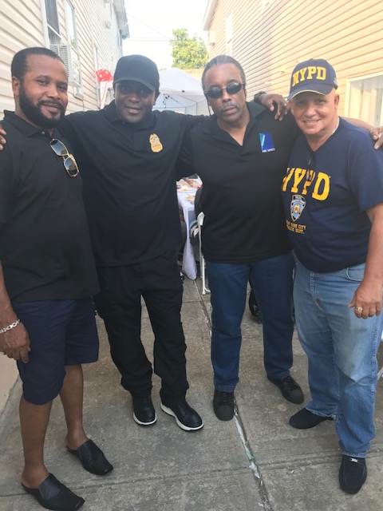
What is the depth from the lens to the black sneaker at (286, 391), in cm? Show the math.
Edge pixels: (268, 378), (303, 402)
Real span across the line of sight ≈ 24.0 cm
Span in pixels = sqrt((303 - 268)^2 + (402 - 378)^2) = 42 px
Focal length ≈ 410 px
Depth = focal length * real span / span in pixels = 410 * 24.0 / 42 = 234.3 cm
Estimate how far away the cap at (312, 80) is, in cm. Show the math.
Edge pixels: (290, 80), (336, 80)
Real span across the line of sight ≈ 16.1 cm
Span in pixels = 336 - 290 = 46 px
Depth = focal length * real span / span in pixels = 410 * 16.1 / 46 = 143.5 cm
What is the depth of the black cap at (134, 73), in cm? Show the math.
Edge pixels: (113, 74), (159, 74)
Real span across the line of sight ≈ 17.6 cm
Span in pixels = 159 - 113 = 46 px
Depth = focal length * real span / span in pixels = 410 * 17.6 / 46 = 156.9 cm
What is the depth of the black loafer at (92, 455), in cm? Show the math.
Edge pixels: (67, 448), (113, 469)
Real span across the line of sight ≈ 24.0 cm
Span in pixels = sqrt((113 - 67)^2 + (469 - 448)^2) = 51 px
Depth = focal length * real span / span in pixels = 410 * 24.0 / 51 = 192.9 cm
